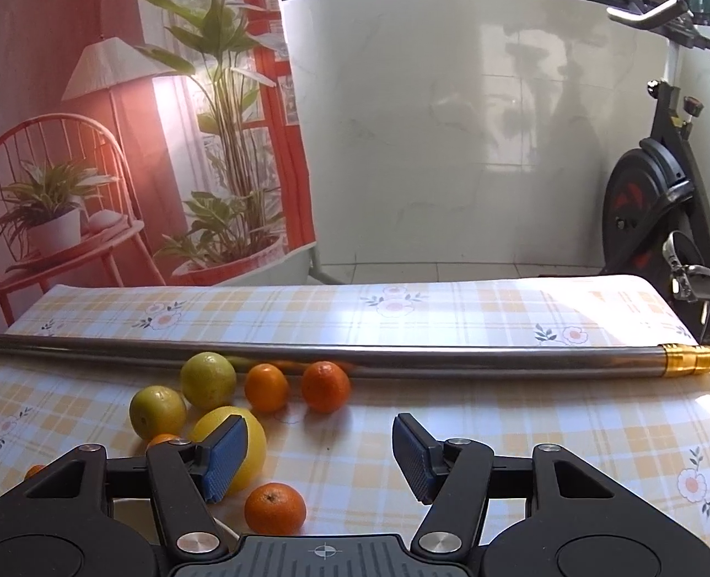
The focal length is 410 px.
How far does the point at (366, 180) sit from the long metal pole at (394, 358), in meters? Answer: 1.128 m
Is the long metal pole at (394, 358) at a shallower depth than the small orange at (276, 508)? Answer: No.
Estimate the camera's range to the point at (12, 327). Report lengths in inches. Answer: Roughly 19.4 in from the viewpoint.
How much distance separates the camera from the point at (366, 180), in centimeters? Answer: 137.5 cm from the camera.
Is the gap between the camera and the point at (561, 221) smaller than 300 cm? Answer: Yes.
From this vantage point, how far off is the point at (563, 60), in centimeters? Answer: Depth: 106.6 cm.
